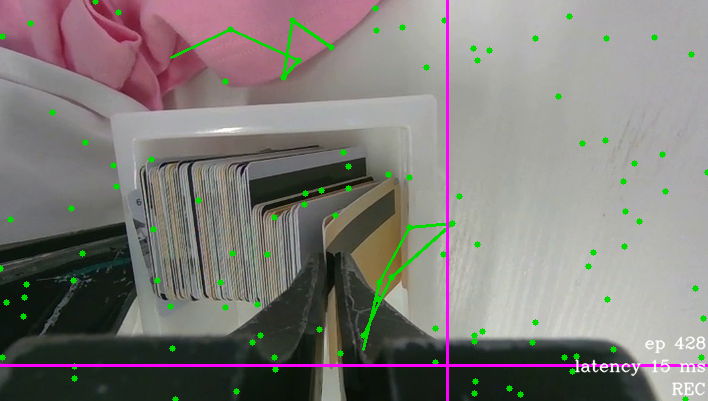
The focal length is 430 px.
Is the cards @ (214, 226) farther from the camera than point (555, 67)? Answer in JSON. {"estimate": false}
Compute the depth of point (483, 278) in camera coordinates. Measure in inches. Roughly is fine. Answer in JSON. {"estimate_in": 9}
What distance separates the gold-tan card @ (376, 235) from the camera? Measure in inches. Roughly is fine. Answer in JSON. {"estimate_in": 7}
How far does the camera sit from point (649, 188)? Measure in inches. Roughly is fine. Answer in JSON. {"estimate_in": 9}
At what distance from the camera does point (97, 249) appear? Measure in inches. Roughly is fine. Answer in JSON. {"estimate_in": 6}
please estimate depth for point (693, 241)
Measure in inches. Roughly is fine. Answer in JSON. {"estimate_in": 9}
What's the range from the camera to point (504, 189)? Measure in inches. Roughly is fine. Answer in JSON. {"estimate_in": 9}
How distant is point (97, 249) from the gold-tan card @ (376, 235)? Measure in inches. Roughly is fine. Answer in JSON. {"estimate_in": 4}
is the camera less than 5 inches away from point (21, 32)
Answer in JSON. {"estimate": false}
